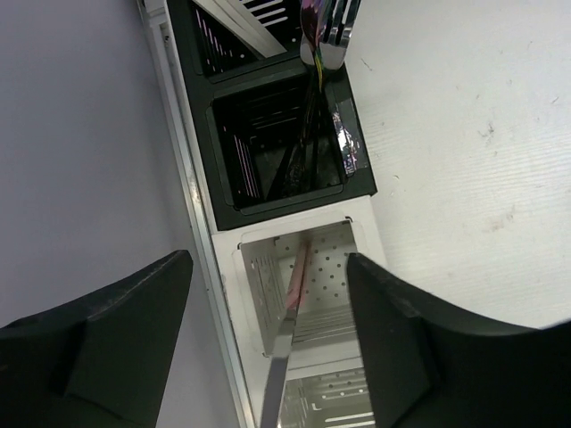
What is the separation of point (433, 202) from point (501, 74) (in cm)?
13.5

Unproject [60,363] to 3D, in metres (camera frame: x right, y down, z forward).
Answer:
(-0.041, 0.027, 0.064)

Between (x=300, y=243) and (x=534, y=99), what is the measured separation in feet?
0.832

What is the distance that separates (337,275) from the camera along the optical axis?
32.3cm

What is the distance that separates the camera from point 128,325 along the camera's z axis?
0.091 m

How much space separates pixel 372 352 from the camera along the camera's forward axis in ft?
0.369

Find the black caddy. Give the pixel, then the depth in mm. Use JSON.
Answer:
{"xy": [303, 201], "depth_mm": 223}

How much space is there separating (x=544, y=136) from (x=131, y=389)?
0.378 meters

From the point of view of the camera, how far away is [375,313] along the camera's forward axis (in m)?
0.109

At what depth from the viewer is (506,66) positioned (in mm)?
321

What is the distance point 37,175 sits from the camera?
0.717 feet

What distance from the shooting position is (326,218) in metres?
0.220

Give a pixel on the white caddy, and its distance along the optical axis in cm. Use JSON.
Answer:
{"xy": [285, 230], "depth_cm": 22.5}

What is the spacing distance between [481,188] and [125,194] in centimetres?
32.6

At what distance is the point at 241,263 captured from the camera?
23.0cm

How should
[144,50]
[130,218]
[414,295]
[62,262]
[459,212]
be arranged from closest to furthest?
[414,295] → [62,262] → [130,218] → [459,212] → [144,50]

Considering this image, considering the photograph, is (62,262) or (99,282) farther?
(99,282)

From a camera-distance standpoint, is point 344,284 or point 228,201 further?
point 344,284

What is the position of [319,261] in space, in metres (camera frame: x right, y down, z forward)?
(0.035, 0.039, 0.327)
